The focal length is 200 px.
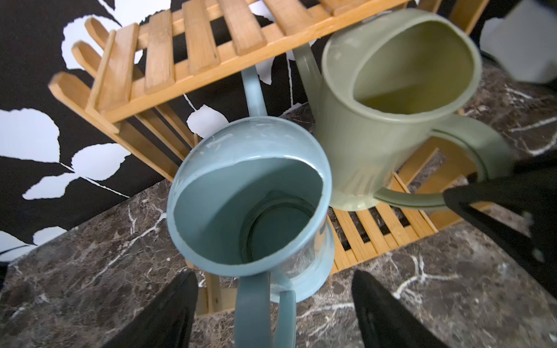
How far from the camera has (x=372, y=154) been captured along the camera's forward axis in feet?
0.570

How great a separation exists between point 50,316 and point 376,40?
24.32 inches

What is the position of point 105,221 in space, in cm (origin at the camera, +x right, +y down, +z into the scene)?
(-37.7, 9.6, 42.0)

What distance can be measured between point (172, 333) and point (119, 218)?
45.2 cm

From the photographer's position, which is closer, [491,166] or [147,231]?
[491,166]

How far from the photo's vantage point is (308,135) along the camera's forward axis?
0.140 m

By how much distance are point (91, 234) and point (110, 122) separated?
43.3 cm

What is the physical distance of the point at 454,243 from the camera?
29.3 centimetres

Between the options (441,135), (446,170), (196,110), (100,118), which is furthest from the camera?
(196,110)

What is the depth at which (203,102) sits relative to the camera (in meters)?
0.369

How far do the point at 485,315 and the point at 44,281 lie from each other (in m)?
0.731

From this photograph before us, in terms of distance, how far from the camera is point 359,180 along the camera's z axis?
0.732 feet

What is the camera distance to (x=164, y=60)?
12.8cm

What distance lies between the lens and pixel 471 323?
0.826 ft

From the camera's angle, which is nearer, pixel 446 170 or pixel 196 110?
pixel 446 170

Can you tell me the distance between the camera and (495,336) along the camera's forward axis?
0.243 metres

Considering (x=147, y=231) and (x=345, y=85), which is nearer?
(x=345, y=85)

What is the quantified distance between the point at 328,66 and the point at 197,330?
14.60 inches

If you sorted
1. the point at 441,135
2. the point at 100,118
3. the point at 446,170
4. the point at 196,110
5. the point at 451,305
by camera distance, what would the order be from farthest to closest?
the point at 196,110, the point at 451,305, the point at 446,170, the point at 441,135, the point at 100,118

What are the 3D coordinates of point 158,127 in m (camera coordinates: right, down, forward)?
(-0.119, -0.043, 0.190)

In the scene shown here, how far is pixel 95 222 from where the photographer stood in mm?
423

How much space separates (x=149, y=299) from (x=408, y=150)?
426 millimetres

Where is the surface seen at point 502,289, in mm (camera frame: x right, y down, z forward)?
(284, 137, 261)
